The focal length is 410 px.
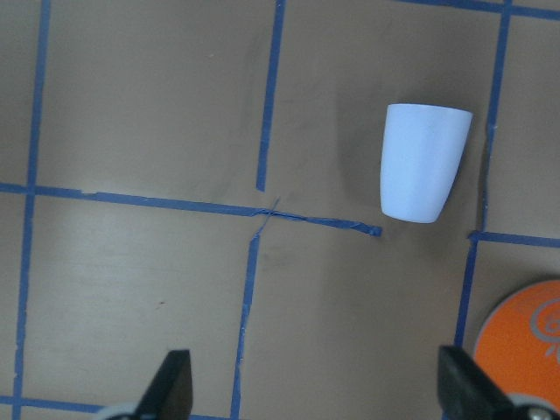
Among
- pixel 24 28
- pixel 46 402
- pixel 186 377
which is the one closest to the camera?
pixel 186 377

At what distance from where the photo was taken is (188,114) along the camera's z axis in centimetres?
43.0

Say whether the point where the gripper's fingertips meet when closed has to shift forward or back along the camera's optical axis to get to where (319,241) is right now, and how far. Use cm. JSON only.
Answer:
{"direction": "forward", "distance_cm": 28.2}

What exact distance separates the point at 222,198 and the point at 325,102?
150mm

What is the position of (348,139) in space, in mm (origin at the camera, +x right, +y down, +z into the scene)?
(72, -77, 435)

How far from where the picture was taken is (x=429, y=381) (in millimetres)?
456

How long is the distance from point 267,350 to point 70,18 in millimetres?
411

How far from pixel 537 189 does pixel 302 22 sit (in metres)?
0.310

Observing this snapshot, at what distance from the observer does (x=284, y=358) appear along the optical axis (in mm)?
453

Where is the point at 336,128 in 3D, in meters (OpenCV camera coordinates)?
(0.059, -0.089, 0.433)

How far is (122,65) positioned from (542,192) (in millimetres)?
469

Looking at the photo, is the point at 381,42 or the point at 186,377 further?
the point at 381,42

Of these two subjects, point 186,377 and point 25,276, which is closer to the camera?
point 186,377

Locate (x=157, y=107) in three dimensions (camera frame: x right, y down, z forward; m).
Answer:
(-0.131, -0.110, 0.429)

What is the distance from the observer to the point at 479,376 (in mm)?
121

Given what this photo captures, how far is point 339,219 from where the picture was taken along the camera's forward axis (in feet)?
1.447

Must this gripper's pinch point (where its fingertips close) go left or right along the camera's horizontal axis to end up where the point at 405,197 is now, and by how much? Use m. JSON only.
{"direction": "right", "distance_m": 0.105}

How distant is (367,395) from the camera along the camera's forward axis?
457 mm

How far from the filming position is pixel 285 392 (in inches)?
17.95

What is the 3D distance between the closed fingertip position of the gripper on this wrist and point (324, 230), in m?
0.286

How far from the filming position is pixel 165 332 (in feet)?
1.475

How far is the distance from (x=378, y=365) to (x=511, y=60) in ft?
1.177

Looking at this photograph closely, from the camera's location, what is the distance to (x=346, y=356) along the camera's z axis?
45.3 cm

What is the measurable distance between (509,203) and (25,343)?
554mm

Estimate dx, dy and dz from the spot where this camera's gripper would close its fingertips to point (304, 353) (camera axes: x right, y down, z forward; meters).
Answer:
(0.013, 0.101, 0.292)

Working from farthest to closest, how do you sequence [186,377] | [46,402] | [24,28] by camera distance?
[46,402]
[24,28]
[186,377]

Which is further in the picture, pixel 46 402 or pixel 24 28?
pixel 46 402
